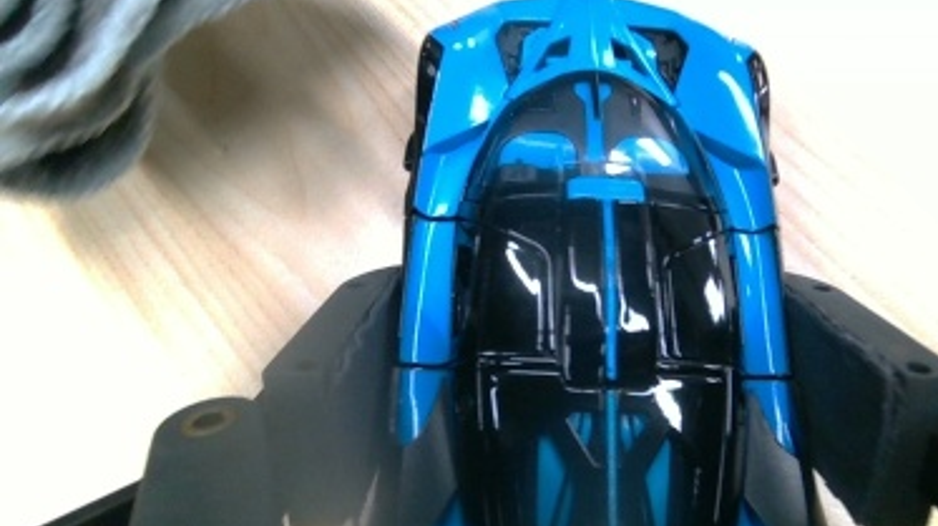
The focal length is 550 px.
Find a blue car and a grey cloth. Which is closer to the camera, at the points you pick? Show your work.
Blue car: at (597, 434), depth ≈ 6.0 cm
Grey cloth: at (91, 21), depth ≈ 8.6 cm
Comparison: 6.0 < 8.6
Answer: blue car
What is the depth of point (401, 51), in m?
0.137
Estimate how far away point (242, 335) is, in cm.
11.2
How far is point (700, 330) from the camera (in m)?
0.065
